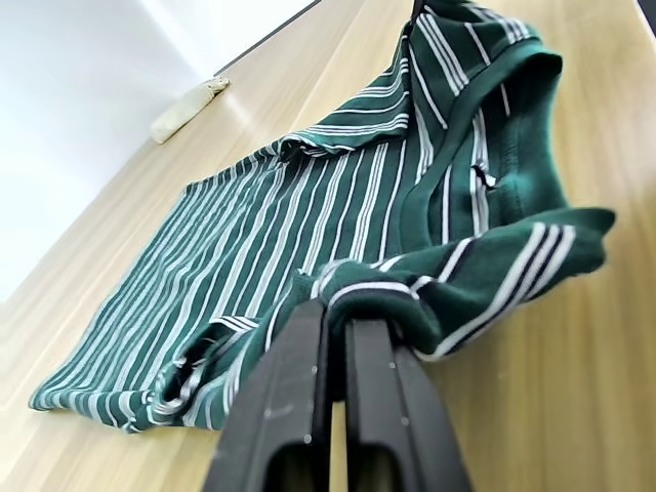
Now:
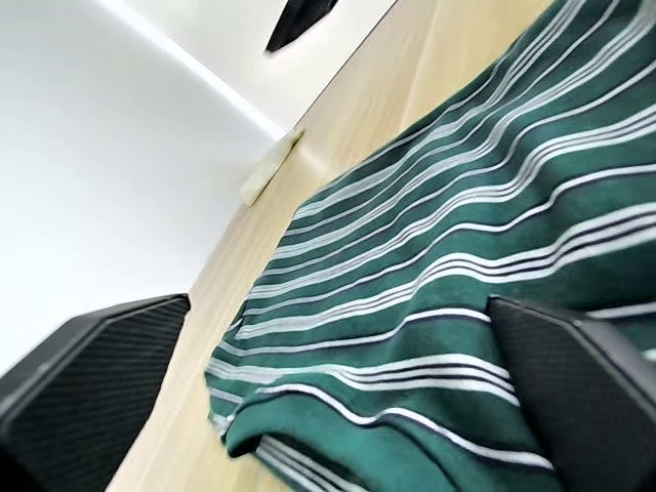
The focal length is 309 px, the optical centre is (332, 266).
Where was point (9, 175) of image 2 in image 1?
out of view
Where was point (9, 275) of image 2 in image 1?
out of view
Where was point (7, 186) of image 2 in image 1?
out of view
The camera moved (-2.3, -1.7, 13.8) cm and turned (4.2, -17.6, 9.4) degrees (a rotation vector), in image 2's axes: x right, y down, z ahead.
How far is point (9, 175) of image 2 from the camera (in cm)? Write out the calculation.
Same point in image 1: out of view, so can't triangulate
Estimated depth ~ 52.5 cm
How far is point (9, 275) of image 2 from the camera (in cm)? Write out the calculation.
Same point in image 1: out of view, so can't triangulate
Estimated depth ~ 49.9 cm
